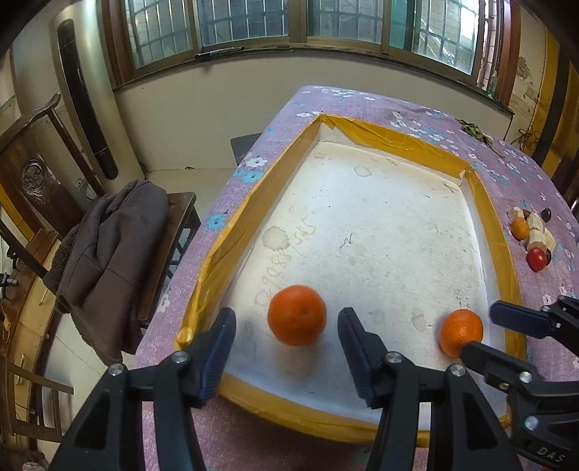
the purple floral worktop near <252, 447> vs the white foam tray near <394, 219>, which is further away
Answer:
the white foam tray
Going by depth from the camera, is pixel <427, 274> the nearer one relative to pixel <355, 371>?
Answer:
nope
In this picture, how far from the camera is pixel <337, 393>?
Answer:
11.0 cm
